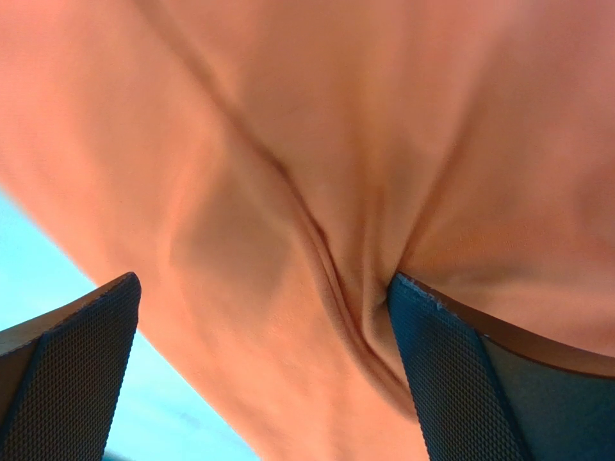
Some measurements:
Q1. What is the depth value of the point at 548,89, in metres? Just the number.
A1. 0.122

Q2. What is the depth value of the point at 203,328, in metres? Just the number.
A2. 0.180

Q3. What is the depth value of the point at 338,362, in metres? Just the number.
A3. 0.172

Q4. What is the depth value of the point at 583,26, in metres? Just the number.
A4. 0.115

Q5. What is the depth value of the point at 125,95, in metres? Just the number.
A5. 0.140

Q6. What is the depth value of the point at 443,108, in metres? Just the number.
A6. 0.128

